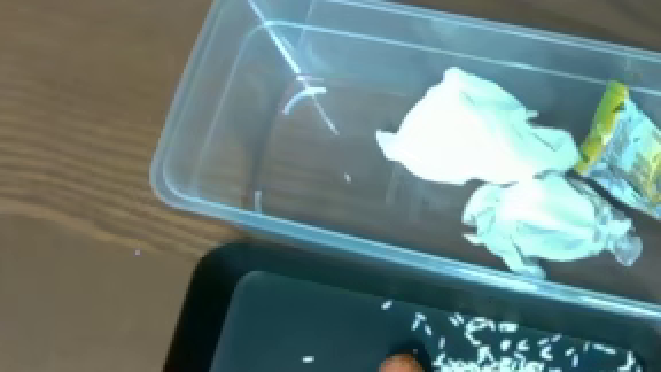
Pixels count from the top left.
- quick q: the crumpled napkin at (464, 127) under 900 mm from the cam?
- yes
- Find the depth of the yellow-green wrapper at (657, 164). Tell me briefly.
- That's 405 mm.
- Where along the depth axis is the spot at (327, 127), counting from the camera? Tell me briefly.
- The camera is 492 mm from the spot at (327, 127).
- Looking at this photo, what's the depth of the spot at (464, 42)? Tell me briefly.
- Approximately 403 mm.
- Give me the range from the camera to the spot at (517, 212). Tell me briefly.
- It's about 409 mm away.
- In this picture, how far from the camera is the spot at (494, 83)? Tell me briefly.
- It's about 424 mm away.
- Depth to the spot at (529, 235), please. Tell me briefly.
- Roughly 411 mm from the viewpoint.
